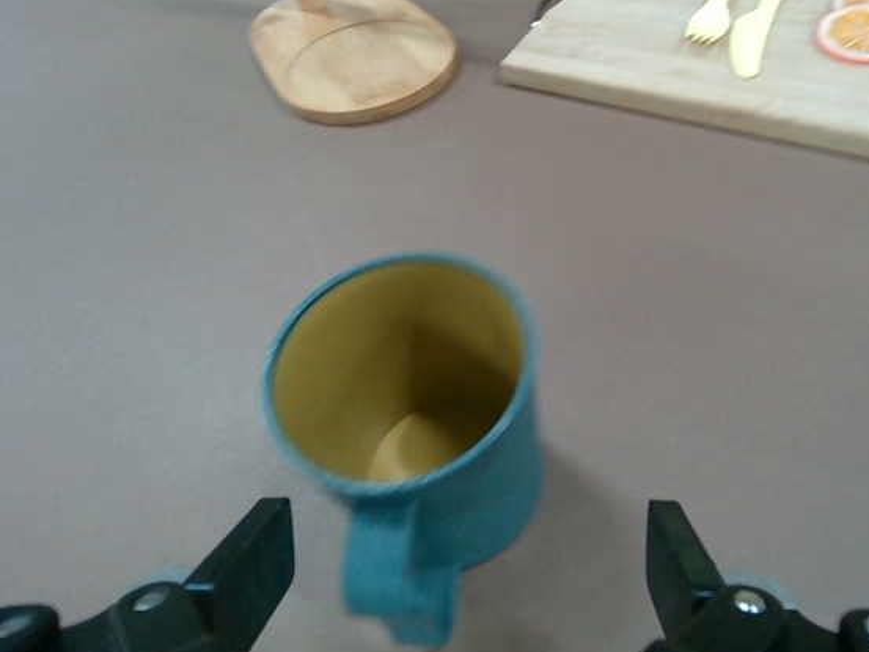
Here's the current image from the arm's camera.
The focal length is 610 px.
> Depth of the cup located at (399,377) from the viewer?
24.6 cm
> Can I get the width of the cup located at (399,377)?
6.2 cm
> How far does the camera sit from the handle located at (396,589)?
15.4 cm
